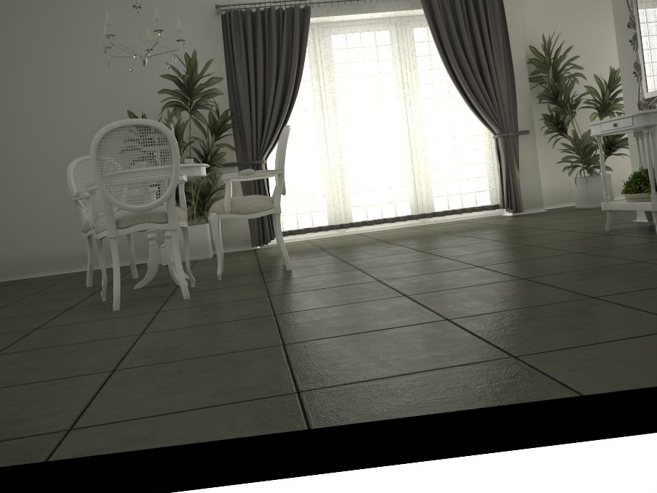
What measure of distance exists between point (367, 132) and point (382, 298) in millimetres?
4419

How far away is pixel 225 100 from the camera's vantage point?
274 inches

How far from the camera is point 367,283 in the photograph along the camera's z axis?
3549 millimetres

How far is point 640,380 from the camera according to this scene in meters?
1.52

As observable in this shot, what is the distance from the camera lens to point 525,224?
19.8ft

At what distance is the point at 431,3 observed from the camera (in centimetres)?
698

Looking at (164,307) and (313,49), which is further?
(313,49)

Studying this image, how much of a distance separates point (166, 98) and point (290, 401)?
524cm

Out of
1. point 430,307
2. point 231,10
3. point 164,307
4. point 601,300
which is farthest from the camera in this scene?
point 231,10

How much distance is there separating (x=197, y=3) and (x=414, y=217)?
11.1ft

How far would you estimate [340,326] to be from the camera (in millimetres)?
2524

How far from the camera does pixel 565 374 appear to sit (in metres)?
1.63

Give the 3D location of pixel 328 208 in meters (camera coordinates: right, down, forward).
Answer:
(0.00, -0.43, 7.20)

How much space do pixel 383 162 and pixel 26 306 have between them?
13.4 feet

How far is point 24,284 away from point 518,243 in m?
4.46

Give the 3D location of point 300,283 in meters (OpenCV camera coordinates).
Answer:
(-0.17, 0.22, 3.88)

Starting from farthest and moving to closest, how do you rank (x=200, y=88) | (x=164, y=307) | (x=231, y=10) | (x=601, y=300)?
(x=231, y=10), (x=200, y=88), (x=164, y=307), (x=601, y=300)

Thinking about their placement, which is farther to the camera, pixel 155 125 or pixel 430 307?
pixel 155 125

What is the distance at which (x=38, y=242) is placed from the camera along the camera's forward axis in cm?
681

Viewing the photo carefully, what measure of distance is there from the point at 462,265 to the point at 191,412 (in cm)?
242

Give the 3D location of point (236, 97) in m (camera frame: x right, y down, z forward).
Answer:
(-0.99, -1.60, 6.80)

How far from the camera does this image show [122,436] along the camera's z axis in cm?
158

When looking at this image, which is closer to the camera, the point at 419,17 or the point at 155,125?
the point at 155,125
